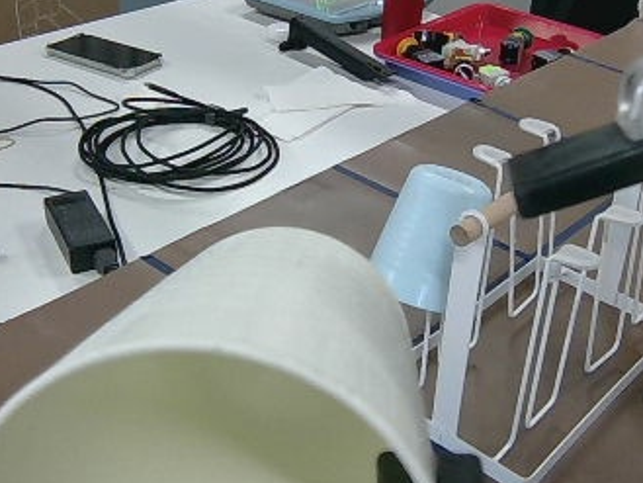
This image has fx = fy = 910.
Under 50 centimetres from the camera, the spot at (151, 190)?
no
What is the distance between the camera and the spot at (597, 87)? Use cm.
112.3 centimetres
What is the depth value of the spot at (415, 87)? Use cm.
126.9 centimetres
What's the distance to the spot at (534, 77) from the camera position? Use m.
1.143 metres
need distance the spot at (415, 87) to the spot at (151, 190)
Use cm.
43.8 centimetres
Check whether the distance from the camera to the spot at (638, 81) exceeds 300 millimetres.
no
